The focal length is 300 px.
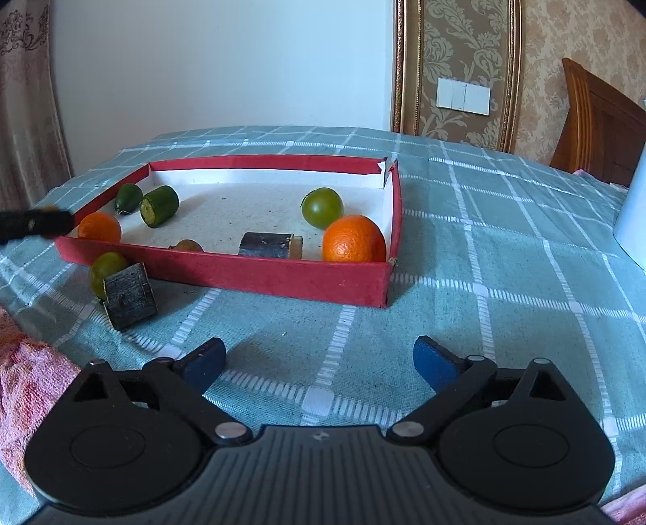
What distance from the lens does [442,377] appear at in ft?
0.34

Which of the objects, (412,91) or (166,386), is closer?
(166,386)

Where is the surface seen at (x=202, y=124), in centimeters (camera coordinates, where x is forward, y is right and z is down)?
(84.2, -38.3, -46.9)

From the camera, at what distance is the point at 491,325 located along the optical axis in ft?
0.55

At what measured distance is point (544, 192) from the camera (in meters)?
0.36

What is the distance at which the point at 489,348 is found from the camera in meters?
0.15

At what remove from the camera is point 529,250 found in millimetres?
238

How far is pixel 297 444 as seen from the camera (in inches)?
2.00

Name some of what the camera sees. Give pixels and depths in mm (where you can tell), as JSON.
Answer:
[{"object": "green fruit", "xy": [105, 271], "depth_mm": 171}, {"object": "tray", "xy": [263, 277], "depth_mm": 180}, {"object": "pink towel", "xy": [28, 376]}, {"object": "dark cut block", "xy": [129, 296], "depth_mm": 157}, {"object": "wooden headboard", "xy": [601, 121]}]

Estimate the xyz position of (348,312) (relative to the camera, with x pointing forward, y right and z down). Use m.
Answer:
(0.182, 0.017, 0.026)

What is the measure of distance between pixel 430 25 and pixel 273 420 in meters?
0.91

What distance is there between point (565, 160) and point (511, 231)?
85.5cm

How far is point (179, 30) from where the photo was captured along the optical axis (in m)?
0.64

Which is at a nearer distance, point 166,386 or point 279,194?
point 166,386

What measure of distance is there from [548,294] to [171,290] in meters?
0.29

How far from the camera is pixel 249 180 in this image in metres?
0.34

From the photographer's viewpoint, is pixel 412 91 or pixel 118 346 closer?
pixel 118 346

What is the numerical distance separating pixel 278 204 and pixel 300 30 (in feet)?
2.40
